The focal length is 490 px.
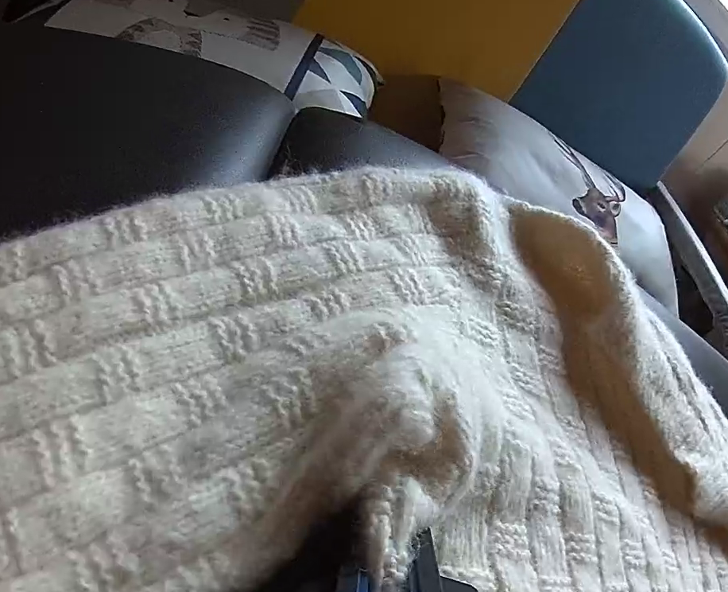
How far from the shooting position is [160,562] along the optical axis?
0.280 ft

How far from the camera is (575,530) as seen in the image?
14.6cm

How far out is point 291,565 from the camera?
101 mm

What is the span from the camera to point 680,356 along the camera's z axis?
0.235 meters

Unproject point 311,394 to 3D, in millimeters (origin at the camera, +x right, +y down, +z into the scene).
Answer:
(-14, 25, 125)

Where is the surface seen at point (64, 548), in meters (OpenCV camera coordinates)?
(-0.064, 0.048, 0.078)

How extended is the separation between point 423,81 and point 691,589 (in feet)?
2.581

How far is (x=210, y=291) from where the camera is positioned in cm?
14.4

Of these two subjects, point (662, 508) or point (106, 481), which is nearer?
point (106, 481)

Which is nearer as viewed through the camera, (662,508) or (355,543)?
(355,543)

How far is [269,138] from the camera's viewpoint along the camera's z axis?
256 mm

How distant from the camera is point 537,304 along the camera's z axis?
0.224m

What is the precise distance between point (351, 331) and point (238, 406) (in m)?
0.041

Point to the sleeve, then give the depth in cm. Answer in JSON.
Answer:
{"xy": [10, 441], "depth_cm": 8.7}

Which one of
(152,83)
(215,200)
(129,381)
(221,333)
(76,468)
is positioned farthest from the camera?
(152,83)

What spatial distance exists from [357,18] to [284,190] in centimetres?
65.6

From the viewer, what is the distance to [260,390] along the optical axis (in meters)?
0.124

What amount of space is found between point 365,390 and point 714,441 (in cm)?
23.0
